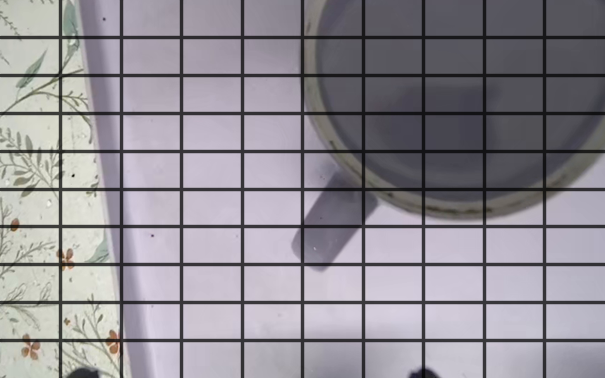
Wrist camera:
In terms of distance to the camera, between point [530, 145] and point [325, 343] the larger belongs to point [325, 343].
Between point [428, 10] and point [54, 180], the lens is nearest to point [428, 10].
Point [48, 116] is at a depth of 9.6 in.
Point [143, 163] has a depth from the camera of 9.1 in.
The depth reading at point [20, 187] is 10.0 in.
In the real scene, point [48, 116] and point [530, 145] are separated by 9.2 in, point to point.
